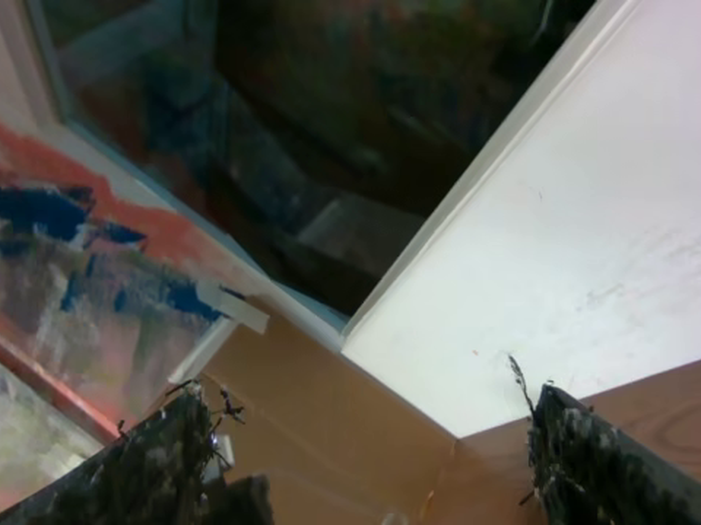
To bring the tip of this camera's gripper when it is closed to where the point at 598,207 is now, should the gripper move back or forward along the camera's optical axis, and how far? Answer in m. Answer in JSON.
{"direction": "forward", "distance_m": 0.427}

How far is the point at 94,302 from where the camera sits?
3.466 feet

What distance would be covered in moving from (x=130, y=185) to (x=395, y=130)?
2.762ft

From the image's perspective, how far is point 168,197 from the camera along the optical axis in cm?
123.1

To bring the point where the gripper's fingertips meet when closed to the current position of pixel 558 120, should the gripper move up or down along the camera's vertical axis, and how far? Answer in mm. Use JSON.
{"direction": "up", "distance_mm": 181}

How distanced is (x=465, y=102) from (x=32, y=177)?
1.410 meters

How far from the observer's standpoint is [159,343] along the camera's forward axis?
3.452ft

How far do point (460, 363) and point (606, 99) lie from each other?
574mm

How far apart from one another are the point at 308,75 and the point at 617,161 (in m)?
1.312

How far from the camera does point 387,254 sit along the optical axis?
0.883 metres

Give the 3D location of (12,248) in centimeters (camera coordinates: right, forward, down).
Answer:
(-75.7, 106.6, -3.1)

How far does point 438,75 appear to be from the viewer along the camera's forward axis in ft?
5.944

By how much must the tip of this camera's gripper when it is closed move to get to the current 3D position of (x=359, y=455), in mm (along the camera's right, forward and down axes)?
(20, 947, 391)

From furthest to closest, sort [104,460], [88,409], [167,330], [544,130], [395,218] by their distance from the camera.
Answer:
1. [167,330]
2. [88,409]
3. [395,218]
4. [544,130]
5. [104,460]

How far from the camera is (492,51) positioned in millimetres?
2001

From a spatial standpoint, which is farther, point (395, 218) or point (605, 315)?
point (395, 218)

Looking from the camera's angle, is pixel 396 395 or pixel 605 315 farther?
pixel 396 395

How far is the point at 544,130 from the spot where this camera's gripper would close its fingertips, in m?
0.483

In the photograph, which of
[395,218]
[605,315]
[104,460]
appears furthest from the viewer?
[395,218]

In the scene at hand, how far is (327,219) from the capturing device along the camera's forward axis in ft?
3.168

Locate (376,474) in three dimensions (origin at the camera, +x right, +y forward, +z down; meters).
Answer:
(0.057, 1.033, 0.464)

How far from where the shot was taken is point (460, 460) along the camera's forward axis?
3.370 ft

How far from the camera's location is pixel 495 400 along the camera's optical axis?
0.917 meters

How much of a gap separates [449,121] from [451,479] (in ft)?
3.930

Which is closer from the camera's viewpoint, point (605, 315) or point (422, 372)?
point (605, 315)

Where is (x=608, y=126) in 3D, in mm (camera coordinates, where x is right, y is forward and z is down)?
(253, 457, -134)

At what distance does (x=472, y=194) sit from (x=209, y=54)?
4.023ft
